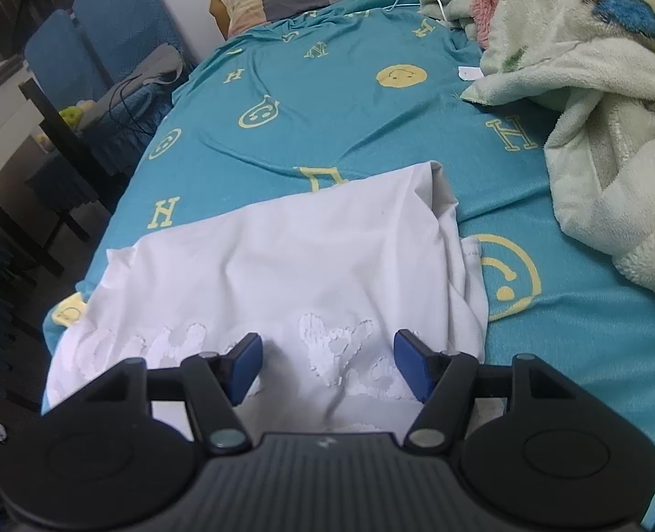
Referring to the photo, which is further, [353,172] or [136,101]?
[136,101]

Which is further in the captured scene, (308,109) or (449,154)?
(308,109)

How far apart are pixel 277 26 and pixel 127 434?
902 mm

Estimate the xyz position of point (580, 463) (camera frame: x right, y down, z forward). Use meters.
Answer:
(0.045, 0.036, 0.041)

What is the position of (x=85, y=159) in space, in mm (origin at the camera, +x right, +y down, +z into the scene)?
(-648, -280, 714)

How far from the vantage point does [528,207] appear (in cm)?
23.1

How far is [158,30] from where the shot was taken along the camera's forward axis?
0.955m

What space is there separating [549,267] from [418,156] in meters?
0.151

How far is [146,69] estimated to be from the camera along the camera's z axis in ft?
3.095

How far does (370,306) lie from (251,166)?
25.3cm

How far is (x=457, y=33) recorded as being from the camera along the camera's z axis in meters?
0.446

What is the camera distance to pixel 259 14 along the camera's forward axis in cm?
72.2

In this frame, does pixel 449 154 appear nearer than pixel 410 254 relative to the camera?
No

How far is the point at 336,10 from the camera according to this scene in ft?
2.026

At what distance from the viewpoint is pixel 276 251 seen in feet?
0.661

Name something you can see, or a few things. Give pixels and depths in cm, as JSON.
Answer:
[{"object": "fluffy green blanket", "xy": [598, 125], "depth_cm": 18.1}]

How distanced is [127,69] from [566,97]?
57.85 inches

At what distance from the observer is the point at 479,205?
0.764ft
